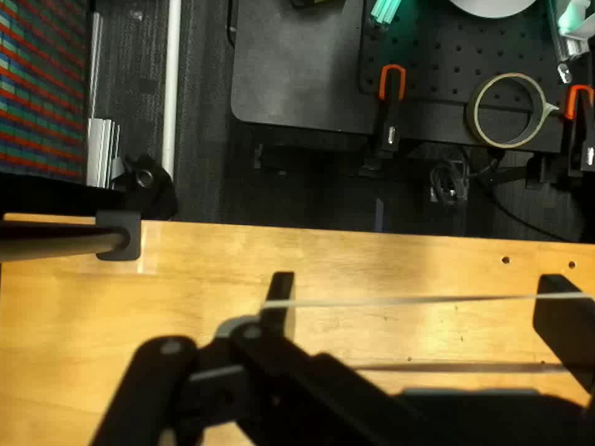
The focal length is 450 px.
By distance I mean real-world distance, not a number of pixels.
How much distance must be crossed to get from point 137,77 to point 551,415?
151.3cm

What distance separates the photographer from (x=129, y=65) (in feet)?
4.654

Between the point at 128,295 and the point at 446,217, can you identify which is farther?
the point at 446,217

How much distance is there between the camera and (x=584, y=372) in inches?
4.90

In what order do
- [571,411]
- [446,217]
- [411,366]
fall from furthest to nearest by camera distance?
1. [446,217]
2. [411,366]
3. [571,411]

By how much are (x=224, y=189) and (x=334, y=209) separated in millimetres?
348

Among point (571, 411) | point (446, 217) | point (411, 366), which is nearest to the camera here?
point (571, 411)

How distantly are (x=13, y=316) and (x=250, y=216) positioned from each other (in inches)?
36.40

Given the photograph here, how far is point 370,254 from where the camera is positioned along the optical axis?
52.1cm

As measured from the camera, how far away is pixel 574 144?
521 millimetres

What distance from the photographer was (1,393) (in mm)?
528

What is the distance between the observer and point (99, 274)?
52.6cm

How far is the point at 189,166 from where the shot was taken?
143.2 centimetres

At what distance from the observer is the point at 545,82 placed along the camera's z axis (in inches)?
20.75

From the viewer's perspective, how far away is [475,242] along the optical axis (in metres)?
0.522

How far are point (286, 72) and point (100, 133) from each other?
0.985m

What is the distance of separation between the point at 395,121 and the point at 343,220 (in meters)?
0.915

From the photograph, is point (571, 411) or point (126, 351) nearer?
point (571, 411)

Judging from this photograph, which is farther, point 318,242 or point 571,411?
point 318,242

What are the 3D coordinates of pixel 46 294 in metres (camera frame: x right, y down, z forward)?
(-0.277, 0.079, 0.527)

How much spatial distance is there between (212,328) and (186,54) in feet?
3.739

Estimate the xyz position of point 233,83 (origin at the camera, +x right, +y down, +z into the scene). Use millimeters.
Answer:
(-73, -161, 535)

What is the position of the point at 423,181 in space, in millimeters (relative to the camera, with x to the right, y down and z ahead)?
(397, -130, 1406)
